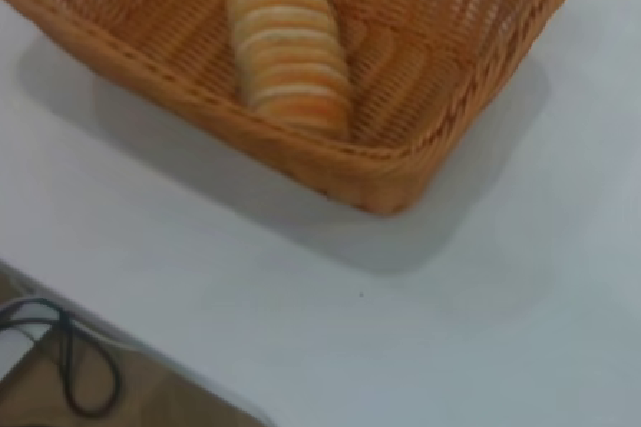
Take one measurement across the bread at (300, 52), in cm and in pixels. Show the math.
Real span ≈ 6.1 cm
Endpoints: (237, 65), (340, 44)
Span in the image = √((340 - 237)² + (65 - 44)²) = 105 px
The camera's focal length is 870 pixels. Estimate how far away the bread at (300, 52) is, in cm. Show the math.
Distance = focal length × real span / span in the image = 870 × 6.1 / 105 = 50.5 cm
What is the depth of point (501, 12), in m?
0.532
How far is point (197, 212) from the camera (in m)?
0.508
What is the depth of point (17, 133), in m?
0.530
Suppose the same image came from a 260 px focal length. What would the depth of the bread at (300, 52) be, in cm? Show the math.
Distance = focal length × real span / span in the image = 260 × 6.1 / 105 = 15.1 cm
